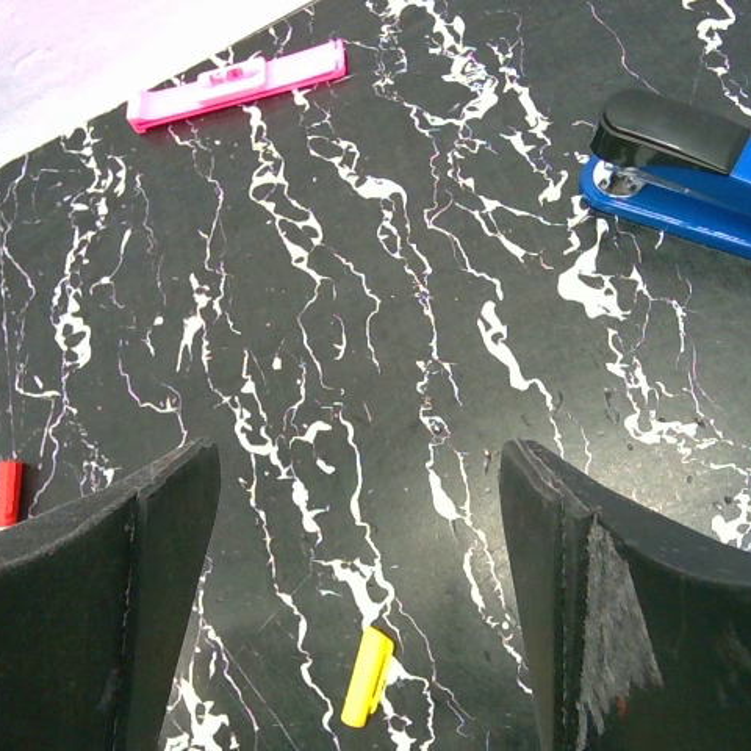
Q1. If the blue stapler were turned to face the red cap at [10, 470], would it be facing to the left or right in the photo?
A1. Left

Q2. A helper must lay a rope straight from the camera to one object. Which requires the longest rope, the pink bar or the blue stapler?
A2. The pink bar

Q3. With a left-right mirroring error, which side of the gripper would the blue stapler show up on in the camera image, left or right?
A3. Left

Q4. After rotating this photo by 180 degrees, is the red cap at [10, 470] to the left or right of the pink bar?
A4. Right

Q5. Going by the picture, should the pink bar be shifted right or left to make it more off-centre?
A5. Left

